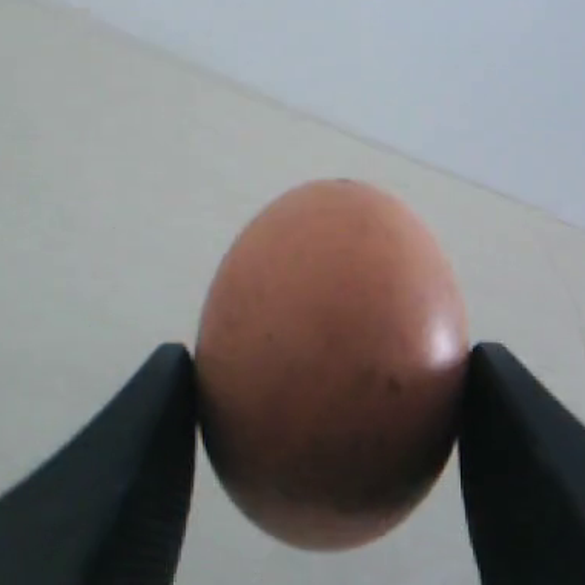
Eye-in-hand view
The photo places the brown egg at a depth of 103 mm.
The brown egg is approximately 38 mm in width.
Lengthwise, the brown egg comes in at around 55 mm.
